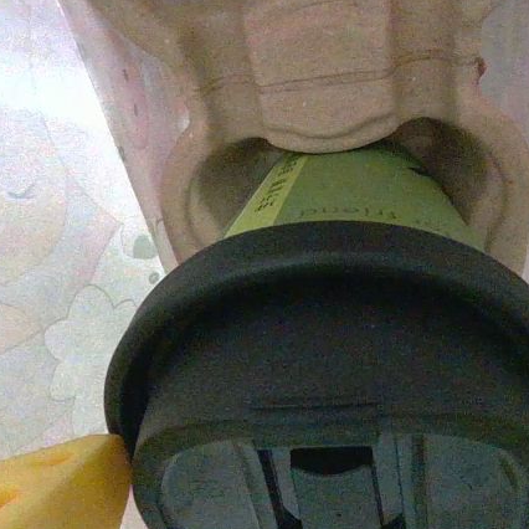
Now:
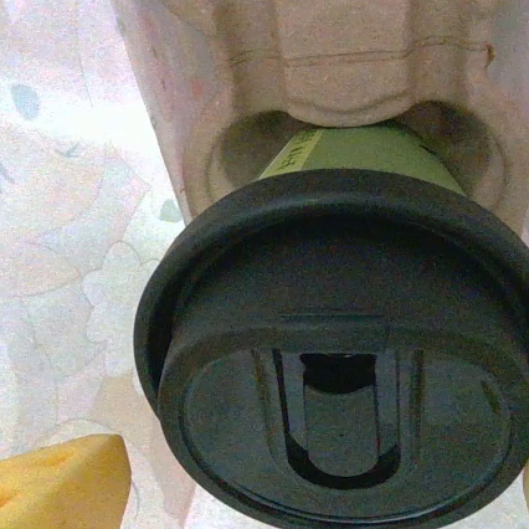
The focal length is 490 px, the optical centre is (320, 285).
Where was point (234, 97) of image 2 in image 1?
[208, 128]
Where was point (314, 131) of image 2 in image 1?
[297, 158]
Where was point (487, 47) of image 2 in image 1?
[477, 61]
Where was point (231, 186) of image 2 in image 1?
[212, 220]
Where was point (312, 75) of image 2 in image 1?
[291, 99]
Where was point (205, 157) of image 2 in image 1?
[179, 188]
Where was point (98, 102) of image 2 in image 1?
[57, 136]
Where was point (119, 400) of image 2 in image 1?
hidden
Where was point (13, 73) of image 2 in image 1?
out of view
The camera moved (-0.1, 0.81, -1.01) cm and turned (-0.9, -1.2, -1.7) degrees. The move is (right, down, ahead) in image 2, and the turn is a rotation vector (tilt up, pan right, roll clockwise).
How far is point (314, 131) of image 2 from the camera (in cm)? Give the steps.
Same point in image 1: (297, 158)
Lens distortion: small
Without the rotation = (297, 158) rotated by (0.9, 1.2, 1.7) degrees = (311, 149)
Parallax in y = 149 − 131 = 18 px
Pixels from centre = 149 − 285 = -136 px
Depth = (focal length × move down − pixels from centre × move ahead) / parallax = (490 × 0.81 − (-136) × (-1.01)) / 18 = (396.9 − 137.36) / 18 = 259.54 / 18 = 14.4 cm
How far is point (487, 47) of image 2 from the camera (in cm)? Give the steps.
Same point in image 1: (477, 61)
Lens distortion: small
Without the rotation = (477, 61) rotated by (0.9, 1.2, 1.7) degrees = (496, 55)
Parallax in x = 496 − 487 = 9 px, too small to triangulate
Depth by eye ≈ 12.7 cm
